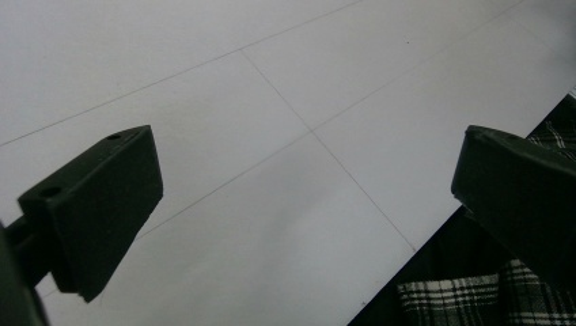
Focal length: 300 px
the spot at pixel [300, 25] camera distance (centimeters) ... 26.1
the spot at pixel [371, 201] depth value (centimeters) ... 19.8
depth of the spot at pixel [540, 288] (centimeters) ... 19.2
farther one between the spot at pixel [500, 29] and the spot at pixel [487, 120] ... spot at pixel [500, 29]
the spot at pixel [444, 209] camera range (centimeters) ... 20.6
estimated depth of the spot at pixel [440, 223] (centimeters) ... 20.1
point-to-point distance the spot at pixel [371, 201]–the spot at pixel [487, 120] (centimeters) ... 14.5
